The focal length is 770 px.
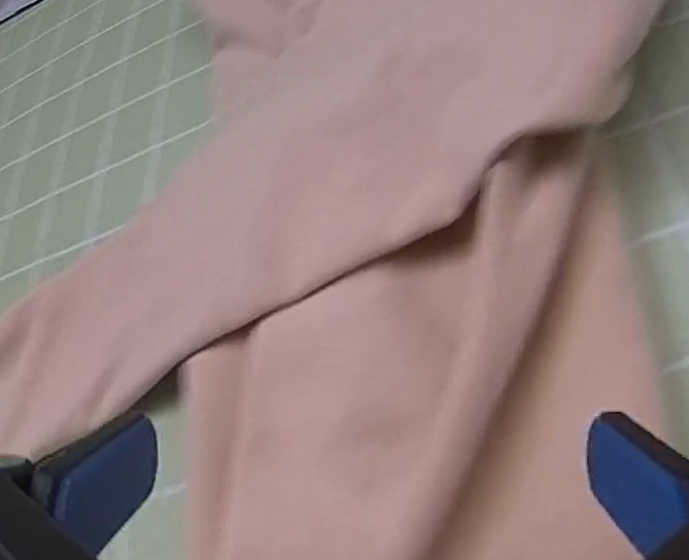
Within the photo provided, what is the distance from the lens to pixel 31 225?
41.8 centimetres

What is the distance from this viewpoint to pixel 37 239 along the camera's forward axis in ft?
1.338

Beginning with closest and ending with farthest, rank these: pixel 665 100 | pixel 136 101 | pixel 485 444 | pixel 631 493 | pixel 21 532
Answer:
pixel 21 532
pixel 631 493
pixel 485 444
pixel 665 100
pixel 136 101

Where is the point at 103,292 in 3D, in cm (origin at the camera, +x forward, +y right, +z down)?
(35.3, -11.5, 0.7)

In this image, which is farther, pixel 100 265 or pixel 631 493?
pixel 100 265

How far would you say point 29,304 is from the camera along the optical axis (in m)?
0.370

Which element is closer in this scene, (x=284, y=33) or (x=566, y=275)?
(x=566, y=275)

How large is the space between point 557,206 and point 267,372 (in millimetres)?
114

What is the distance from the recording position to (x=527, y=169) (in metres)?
0.245

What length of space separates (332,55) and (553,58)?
0.104 metres

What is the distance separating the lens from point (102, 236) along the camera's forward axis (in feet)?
1.246

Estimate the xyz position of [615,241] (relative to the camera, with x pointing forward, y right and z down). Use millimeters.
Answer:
(240, 88, -12)

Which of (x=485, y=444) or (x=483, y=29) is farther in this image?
(x=483, y=29)

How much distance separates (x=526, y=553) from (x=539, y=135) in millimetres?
130

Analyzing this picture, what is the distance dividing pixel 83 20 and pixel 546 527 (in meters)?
0.482

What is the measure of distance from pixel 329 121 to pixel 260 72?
0.072m

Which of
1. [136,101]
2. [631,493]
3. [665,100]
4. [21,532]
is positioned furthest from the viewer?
[136,101]

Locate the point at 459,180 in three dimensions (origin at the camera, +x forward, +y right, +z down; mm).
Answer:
(255, 39, -33)

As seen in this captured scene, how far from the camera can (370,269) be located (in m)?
0.265

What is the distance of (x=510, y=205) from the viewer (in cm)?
24.2

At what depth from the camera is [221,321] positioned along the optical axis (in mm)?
286

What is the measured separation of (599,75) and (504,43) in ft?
0.149

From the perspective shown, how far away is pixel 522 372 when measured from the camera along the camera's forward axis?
0.232m
